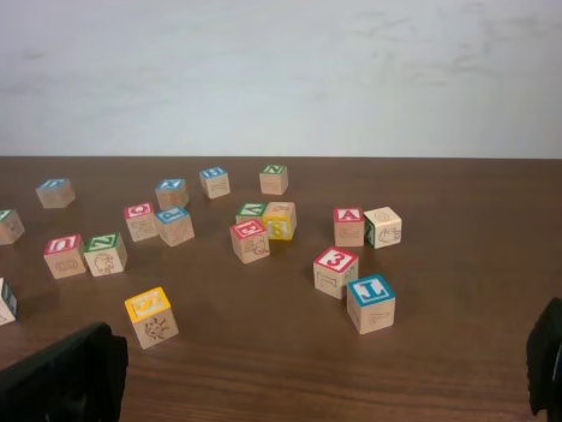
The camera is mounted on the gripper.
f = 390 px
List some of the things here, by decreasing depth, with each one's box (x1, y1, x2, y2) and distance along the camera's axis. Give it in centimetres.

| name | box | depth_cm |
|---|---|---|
| wooden alphabet block | [201, 166, 231, 200] | 51.9 |
| wooden alphabet block | [259, 165, 288, 195] | 51.8 |
| wooden alphabet block | [36, 179, 76, 209] | 51.6 |
| wooden alphabet block | [155, 178, 190, 210] | 49.1 |
| wooden alphabet block | [125, 203, 159, 242] | 44.0 |
| wooden alphabet block | [235, 203, 268, 224] | 43.2 |
| wooden alphabet block | [263, 202, 297, 240] | 41.9 |
| wooden alphabet block | [334, 208, 365, 246] | 40.5 |
| wooden alphabet block | [365, 207, 402, 249] | 39.8 |
| wooden alphabet block | [231, 219, 270, 263] | 39.2 |
| wooden alphabet block | [43, 234, 86, 279] | 38.5 |
| wooden alphabet block | [84, 232, 127, 277] | 38.5 |
| wooden alphabet block | [313, 248, 358, 299] | 34.0 |
| wooden alphabet block | [125, 287, 179, 349] | 30.4 |
| wooden alphabet block | [347, 275, 395, 334] | 30.0 |

